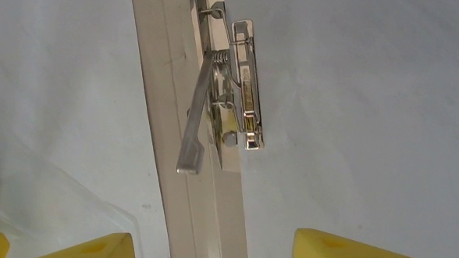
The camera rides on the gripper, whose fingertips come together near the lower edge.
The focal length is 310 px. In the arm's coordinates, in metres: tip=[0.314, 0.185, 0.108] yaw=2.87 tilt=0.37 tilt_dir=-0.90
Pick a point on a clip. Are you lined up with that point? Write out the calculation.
Clip: at (232, 90)
Where the gripper would land: (258, 155)
Error right in the picture ≈ -0.016 m
Error up in the picture ≈ 0.038 m
Picture right, in the arm's axes = (cos(yaw), sin(yaw)) = (cos(2.87), sin(2.87)) = (-0.963, 0.268)
Picture up, in the arm's axes = (-sin(yaw), cos(yaw)) = (-0.268, -0.963)
Move = error right × picture right + error up × picture up = -0.016 × (-0.963, 0.268) + 0.038 × (-0.268, -0.963) = (0.005, -0.041) m
Target = tip + move = (0.314, 0.185) + (0.005, -0.041) = (0.319, 0.144) m
Length of the move = √(0.005² + (-0.041)²) = 0.041 m
Lined up (within 0.02 m)? 0.041 ≥ 0.02, so no
